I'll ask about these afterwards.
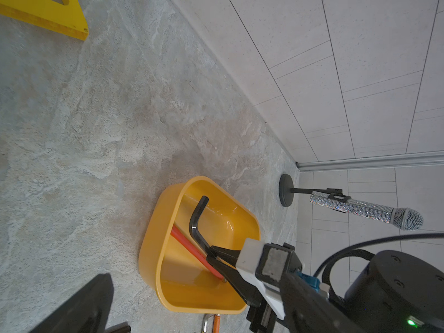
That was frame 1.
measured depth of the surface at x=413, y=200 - 69.4 centimetres
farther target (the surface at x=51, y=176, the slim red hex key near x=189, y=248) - the slim red hex key near x=189, y=248
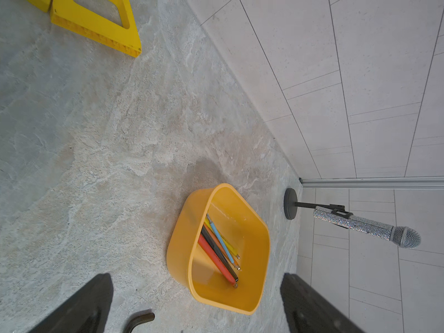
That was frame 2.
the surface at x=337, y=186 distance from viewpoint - 86.2 centimetres
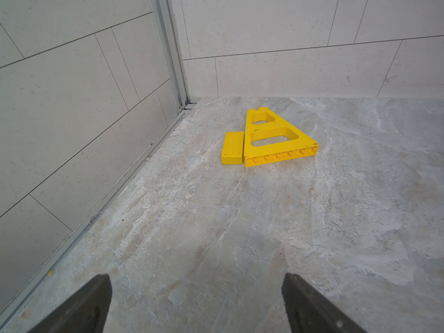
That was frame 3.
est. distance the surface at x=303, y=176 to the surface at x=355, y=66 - 24.9 centimetres
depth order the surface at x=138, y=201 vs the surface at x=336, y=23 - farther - the surface at x=336, y=23
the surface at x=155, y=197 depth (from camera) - 24.2 centimetres
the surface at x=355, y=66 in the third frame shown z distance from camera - 36.5 centimetres
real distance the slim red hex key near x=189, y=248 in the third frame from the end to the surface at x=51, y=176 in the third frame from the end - 21.2 centimetres
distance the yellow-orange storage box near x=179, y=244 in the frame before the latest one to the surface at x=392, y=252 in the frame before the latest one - 80.7 centimetres
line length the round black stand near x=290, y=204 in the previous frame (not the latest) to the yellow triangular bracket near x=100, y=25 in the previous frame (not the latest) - 70.5 centimetres
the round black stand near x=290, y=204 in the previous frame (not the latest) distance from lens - 71.9 centimetres
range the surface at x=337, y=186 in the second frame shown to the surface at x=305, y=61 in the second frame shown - 60.3 centimetres
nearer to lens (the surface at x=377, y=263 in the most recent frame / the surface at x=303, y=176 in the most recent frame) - the surface at x=377, y=263 in the most recent frame
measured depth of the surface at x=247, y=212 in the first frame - 36.1 centimetres
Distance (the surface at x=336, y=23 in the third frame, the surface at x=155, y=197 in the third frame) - 38.8 centimetres
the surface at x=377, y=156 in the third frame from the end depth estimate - 74.6 centimetres
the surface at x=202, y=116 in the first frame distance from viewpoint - 36.8 centimetres
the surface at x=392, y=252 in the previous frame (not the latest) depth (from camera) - 70.9 centimetres
